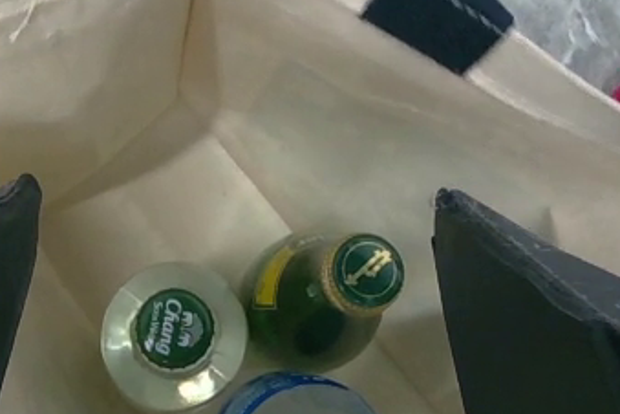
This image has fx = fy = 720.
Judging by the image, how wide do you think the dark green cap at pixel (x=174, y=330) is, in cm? 2.8 centimetres
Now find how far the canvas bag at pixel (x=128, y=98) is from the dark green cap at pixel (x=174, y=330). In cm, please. 13.9 centimetres
